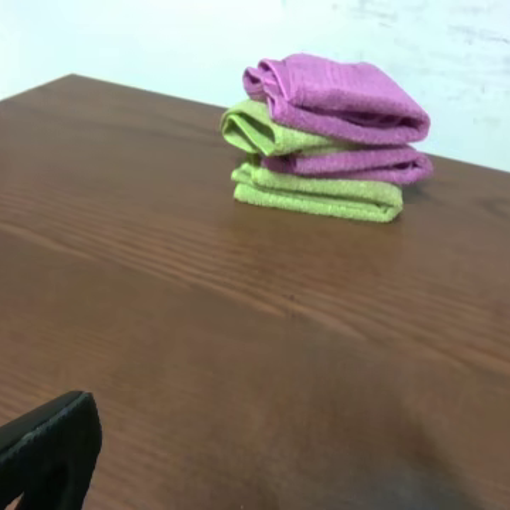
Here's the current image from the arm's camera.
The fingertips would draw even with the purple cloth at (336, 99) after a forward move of 33.9 centimetres.
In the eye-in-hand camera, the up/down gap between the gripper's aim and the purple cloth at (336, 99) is 1.9 centimetres up.
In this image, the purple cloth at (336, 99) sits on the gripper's right.
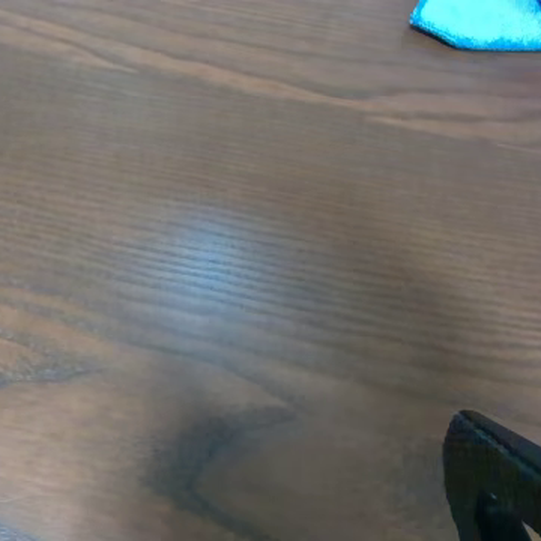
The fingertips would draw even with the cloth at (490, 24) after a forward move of 29.4 centimetres.
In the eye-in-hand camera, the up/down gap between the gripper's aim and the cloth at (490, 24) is 8.5 centimetres up.
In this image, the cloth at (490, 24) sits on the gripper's right.
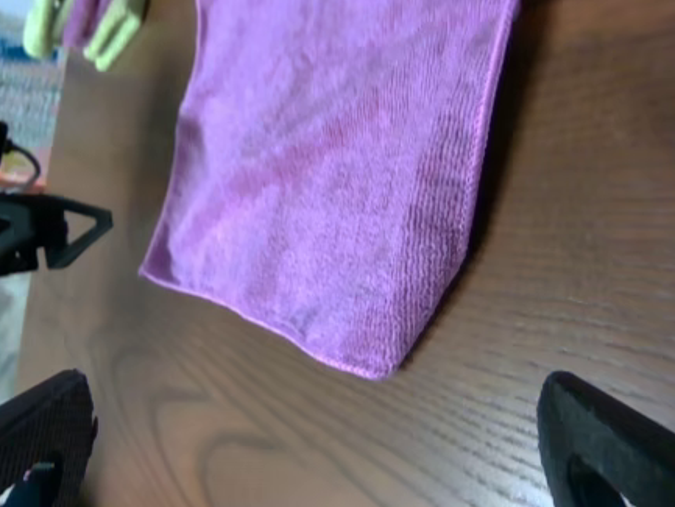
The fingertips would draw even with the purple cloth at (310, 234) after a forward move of 16.0 centimetres.
